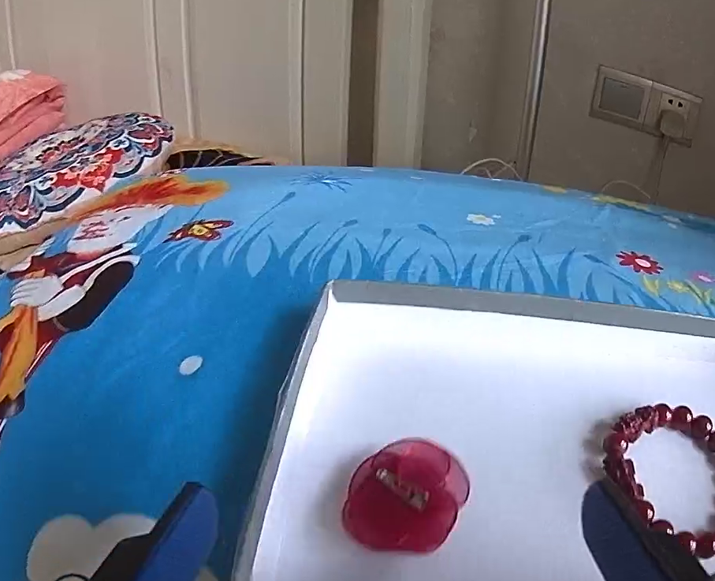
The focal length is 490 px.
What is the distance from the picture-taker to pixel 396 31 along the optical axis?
641mm

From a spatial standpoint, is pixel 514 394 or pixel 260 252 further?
pixel 260 252

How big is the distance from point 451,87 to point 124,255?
58.7cm

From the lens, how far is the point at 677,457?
0.17m

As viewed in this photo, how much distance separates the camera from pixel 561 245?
33.5 centimetres

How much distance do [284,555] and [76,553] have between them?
0.09 meters

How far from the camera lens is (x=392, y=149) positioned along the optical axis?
748 millimetres

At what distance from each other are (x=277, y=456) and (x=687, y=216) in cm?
46.5

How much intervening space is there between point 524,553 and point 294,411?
101mm

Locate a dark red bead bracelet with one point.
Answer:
(676, 481)

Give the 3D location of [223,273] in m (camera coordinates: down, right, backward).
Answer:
(-0.012, -0.084, -0.300)

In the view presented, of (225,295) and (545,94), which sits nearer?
(225,295)

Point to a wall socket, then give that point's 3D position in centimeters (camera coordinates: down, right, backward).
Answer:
(646, 101), at (-30.7, 42.9, -61.1)

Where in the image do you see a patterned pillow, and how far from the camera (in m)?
(70,169), 0.540 m

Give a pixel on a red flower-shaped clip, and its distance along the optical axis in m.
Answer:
(405, 496), 0.147 m

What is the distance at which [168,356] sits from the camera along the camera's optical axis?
0.788 feet

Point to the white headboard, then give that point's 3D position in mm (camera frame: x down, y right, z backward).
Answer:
(181, 11), at (-518, -327, -745)

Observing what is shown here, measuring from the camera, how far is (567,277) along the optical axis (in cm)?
30.1

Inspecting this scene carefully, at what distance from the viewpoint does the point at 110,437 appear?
0.642 feet

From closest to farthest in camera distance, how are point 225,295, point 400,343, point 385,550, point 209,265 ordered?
point 385,550 < point 400,343 < point 225,295 < point 209,265

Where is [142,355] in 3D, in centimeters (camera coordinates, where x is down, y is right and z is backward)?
(3.2, -11.5, -24.0)

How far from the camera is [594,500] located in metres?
0.09
